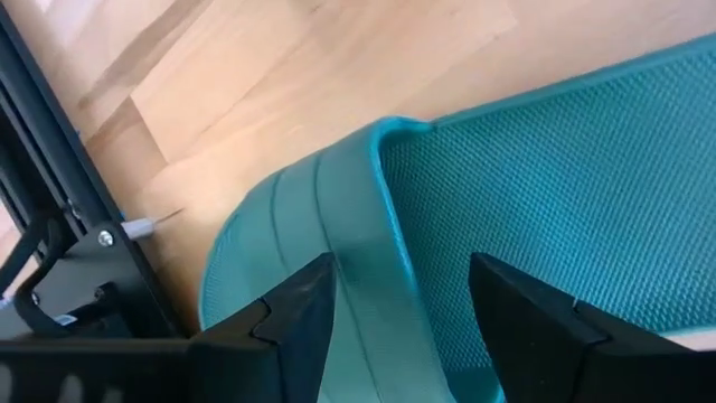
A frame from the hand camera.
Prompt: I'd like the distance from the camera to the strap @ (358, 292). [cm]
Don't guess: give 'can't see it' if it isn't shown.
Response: ~10.5 centimetres.

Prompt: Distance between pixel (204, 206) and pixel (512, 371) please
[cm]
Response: ~18.3 centimetres.

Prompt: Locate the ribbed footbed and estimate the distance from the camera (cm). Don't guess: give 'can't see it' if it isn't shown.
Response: (582, 180), 11.7 centimetres

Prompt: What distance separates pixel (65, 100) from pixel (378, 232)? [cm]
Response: ~23.8 centimetres.

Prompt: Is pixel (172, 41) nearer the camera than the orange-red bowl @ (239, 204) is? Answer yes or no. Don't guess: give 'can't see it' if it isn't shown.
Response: can't see it

